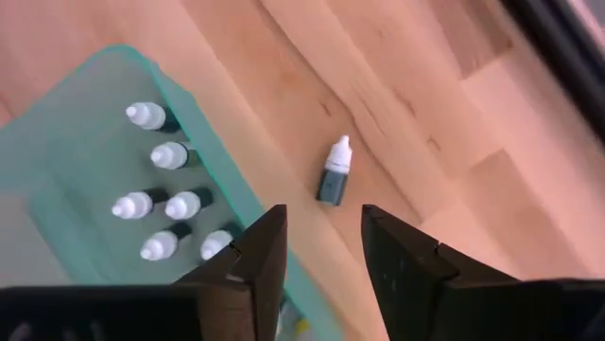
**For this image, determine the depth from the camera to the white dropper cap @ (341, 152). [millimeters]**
about 210 mm

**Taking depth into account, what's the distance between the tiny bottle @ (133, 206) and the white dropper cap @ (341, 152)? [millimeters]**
about 142 mm

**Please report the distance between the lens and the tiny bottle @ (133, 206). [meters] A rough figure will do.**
about 0.20 m

